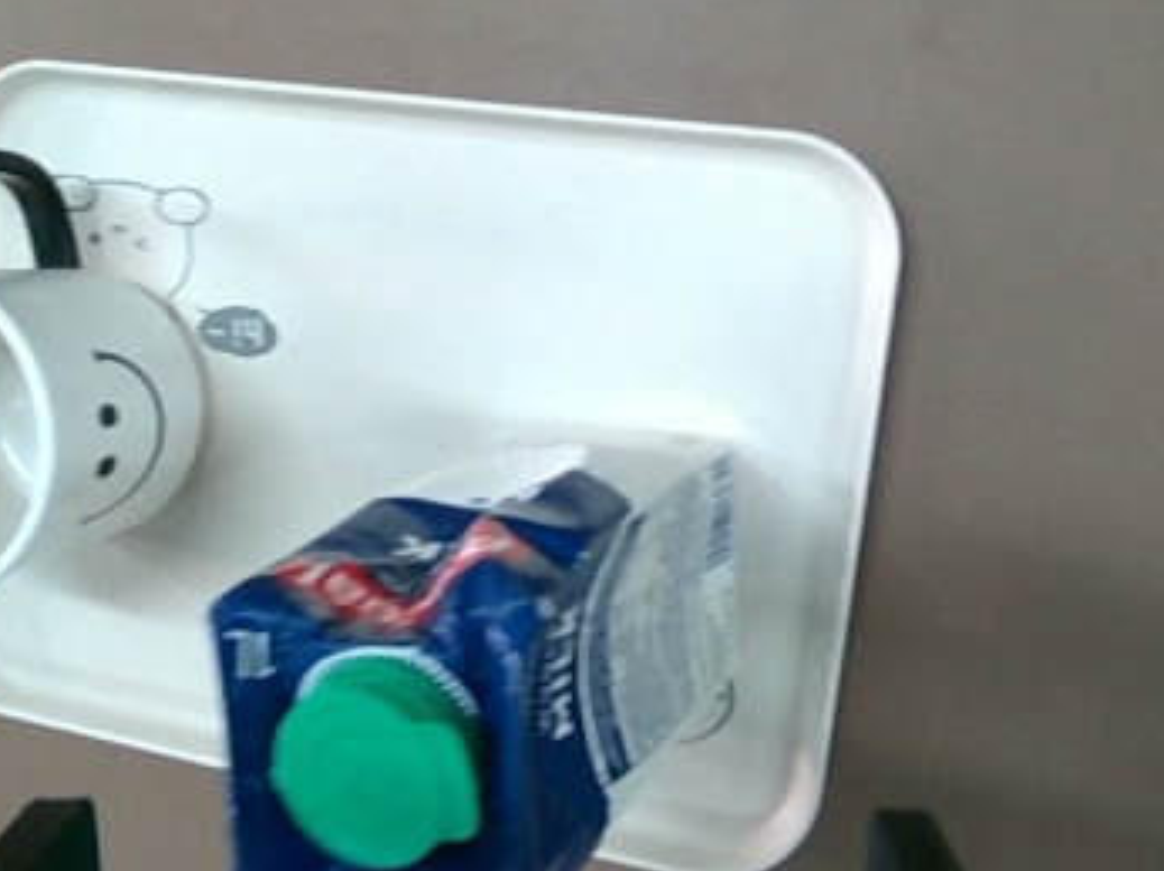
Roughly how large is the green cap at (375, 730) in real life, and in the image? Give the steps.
Real size ≈ 3.4 cm
Edge pixels: (375, 650), (375, 869)
Size in the image = 869 - 650 = 219 px
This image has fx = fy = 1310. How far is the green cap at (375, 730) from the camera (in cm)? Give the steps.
Depth = focal length × real size / size in the image = 1310 × 3.4 / 219 = 20.3 cm
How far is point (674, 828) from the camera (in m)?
0.393
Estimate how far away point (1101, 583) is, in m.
0.361
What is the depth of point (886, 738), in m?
0.380
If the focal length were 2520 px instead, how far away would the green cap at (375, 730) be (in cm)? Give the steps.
Depth = focal length × real size / size in the image = 2520 × 3.4 / 219 = 39.1 cm
